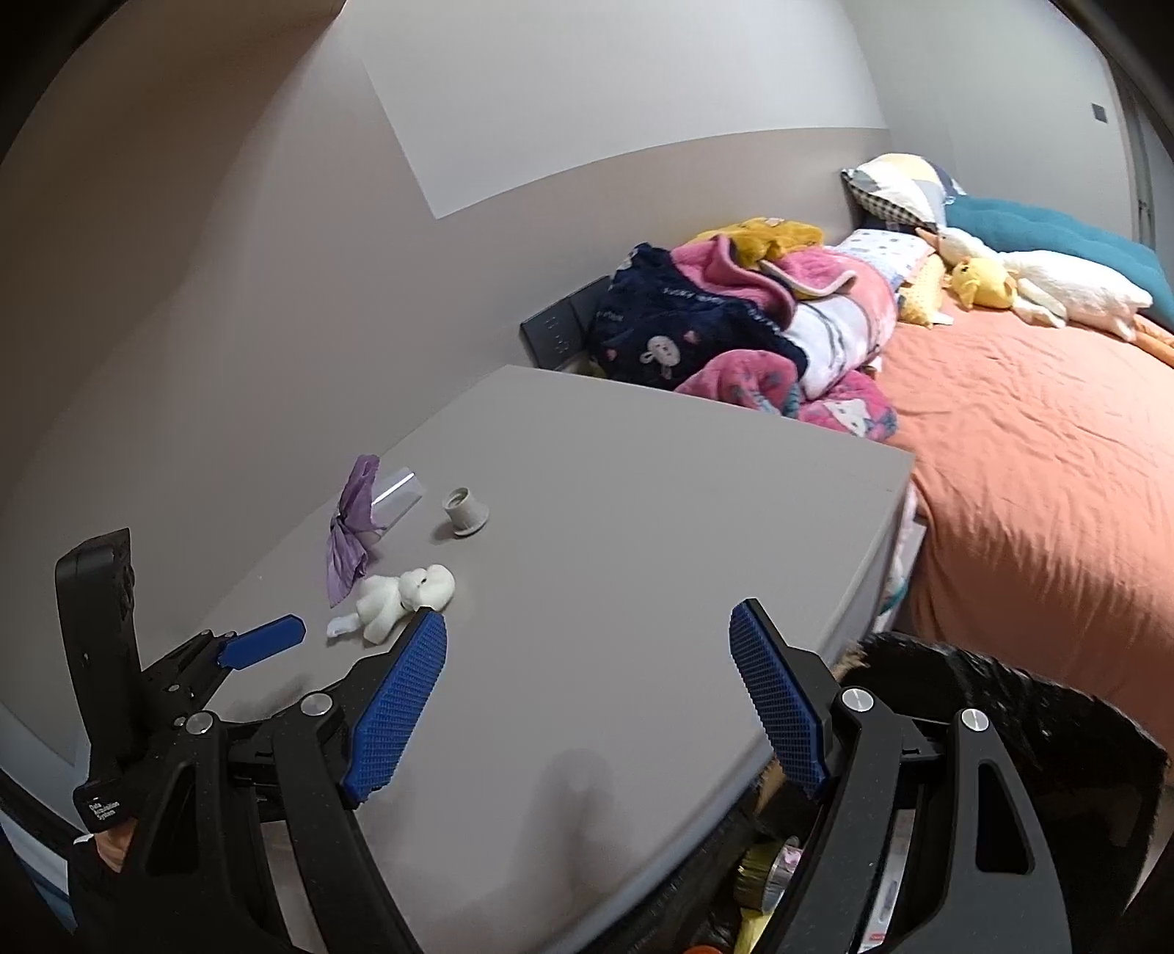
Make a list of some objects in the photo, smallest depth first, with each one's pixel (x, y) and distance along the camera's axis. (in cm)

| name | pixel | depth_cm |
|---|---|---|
| white plush toy | [382, 602] | 26.7 |
| small grey cup | [467, 514] | 32.3 |
| purple cloth | [348, 558] | 33.2 |
| pink blanket | [766, 381] | 42.3 |
| pink blanket | [711, 264] | 50.6 |
| navy blue blanket | [653, 326] | 52.5 |
| patterned pillow | [898, 256] | 89.7 |

